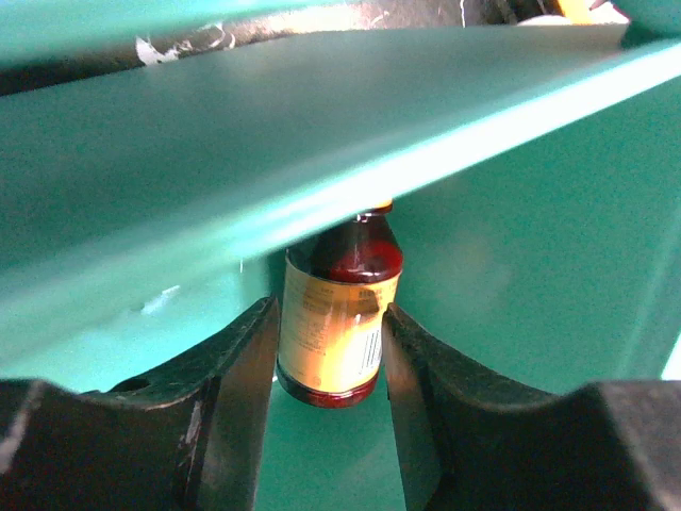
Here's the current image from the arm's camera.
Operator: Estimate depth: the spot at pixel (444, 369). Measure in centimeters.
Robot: The camera is 8.6 cm from the spot at pixel (444, 369).
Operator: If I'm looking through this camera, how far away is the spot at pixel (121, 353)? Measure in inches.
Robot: About 6.1 in.
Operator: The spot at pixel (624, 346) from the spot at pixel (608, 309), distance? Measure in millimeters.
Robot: Just about 11 mm.
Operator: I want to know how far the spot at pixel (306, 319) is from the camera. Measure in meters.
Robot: The spot at pixel (306, 319) sits about 0.160 m away.
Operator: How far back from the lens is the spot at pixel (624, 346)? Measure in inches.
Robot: Depth: 4.3 in.
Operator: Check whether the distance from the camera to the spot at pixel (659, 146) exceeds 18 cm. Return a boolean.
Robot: false
